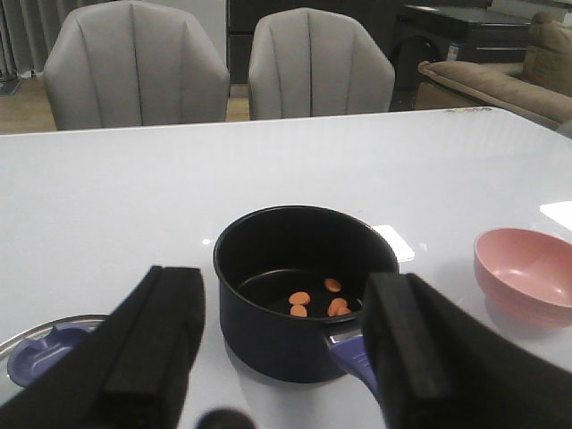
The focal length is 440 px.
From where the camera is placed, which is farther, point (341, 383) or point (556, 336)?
point (556, 336)

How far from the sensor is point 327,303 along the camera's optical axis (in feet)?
1.532

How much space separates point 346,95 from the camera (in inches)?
55.51

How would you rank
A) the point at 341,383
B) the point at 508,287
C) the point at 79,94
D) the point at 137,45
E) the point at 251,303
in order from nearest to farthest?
1. the point at 251,303
2. the point at 341,383
3. the point at 508,287
4. the point at 79,94
5. the point at 137,45

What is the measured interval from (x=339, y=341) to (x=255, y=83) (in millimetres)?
1005

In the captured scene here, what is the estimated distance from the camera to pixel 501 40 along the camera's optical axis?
75.21 inches

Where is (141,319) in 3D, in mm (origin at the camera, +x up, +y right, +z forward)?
(-25, -29, 89)

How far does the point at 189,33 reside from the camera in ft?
4.079

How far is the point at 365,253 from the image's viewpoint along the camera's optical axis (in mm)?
445

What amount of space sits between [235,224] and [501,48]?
190.9 centimetres

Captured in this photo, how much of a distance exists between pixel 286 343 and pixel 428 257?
0.268 metres

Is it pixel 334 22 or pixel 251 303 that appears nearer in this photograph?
pixel 251 303

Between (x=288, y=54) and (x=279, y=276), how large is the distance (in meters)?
0.986

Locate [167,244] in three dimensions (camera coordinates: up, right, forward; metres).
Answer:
(-0.062, -0.148, 0.546)

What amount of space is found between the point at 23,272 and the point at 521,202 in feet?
2.297

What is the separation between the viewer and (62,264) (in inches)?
19.85

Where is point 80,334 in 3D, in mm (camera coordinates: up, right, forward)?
(-112, -164, 353)

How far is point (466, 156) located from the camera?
0.844 m

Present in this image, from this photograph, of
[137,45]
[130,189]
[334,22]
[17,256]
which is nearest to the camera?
[17,256]

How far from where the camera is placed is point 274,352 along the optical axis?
1.209 ft

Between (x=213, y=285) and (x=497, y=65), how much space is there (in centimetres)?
189.7

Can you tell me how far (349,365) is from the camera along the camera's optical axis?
0.304 m

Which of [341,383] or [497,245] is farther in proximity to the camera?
[497,245]
